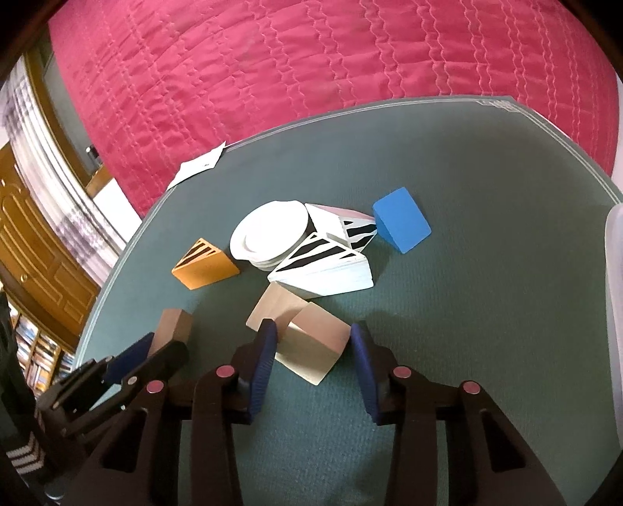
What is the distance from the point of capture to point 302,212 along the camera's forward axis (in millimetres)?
175

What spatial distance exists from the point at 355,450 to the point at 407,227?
13.7 centimetres

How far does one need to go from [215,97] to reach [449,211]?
0.53 meters

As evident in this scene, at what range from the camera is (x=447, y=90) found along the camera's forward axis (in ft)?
1.05

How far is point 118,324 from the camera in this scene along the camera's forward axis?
0.693 ft

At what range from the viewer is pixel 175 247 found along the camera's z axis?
0.876 feet

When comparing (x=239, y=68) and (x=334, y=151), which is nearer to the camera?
(x=334, y=151)

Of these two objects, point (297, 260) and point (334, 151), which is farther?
point (334, 151)

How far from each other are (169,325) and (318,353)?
0.360ft

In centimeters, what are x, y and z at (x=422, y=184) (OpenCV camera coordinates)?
(9.8, -7.0, 18.9)

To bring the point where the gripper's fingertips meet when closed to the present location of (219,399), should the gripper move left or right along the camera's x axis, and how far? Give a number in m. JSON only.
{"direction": "left", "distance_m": 0.030}

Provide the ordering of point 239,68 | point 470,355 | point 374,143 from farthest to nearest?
point 239,68 > point 374,143 > point 470,355

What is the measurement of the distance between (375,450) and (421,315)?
3.05 inches

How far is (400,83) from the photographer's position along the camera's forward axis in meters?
0.34

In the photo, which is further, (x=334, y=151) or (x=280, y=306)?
(x=334, y=151)

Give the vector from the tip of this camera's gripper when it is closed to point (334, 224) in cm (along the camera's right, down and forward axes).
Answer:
(1.2, -6.0, 1.1)

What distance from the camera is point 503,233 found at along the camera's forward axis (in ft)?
0.43

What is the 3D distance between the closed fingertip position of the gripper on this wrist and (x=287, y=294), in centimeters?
2.5

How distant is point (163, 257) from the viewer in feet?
0.86

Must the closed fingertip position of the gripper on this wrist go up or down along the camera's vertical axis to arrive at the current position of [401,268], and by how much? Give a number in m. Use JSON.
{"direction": "up", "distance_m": 0.033}

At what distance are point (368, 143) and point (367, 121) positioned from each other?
0.09m

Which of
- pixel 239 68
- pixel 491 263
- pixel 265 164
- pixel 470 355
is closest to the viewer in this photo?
pixel 470 355

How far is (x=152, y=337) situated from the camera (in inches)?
5.77

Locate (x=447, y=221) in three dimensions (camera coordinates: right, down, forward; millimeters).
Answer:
(100, -31, 156)

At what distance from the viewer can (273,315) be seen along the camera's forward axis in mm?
124

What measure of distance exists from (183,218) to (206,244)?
0.17 metres

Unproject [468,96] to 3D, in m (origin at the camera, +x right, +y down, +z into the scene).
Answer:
(0.301, -0.322, 0.300)
